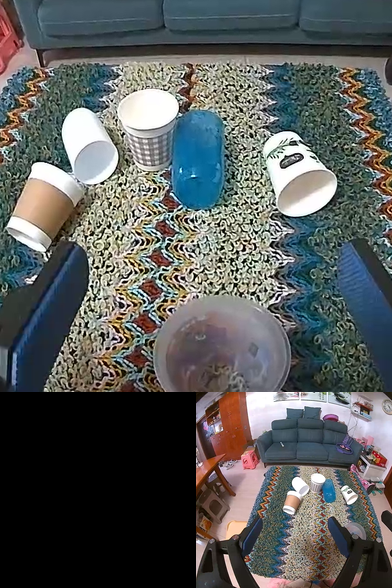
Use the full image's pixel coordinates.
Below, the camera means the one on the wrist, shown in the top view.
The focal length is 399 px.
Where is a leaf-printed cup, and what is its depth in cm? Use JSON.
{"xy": [299, 173], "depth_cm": 40.5}
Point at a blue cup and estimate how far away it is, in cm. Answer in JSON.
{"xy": [197, 159], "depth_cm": 42.9}
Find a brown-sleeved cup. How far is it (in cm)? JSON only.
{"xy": [45, 205], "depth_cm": 39.5}
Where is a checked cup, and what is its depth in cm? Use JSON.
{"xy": [148, 128], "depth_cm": 43.6}
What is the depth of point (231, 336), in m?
0.288
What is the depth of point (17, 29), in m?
1.972
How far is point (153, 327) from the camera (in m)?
0.346
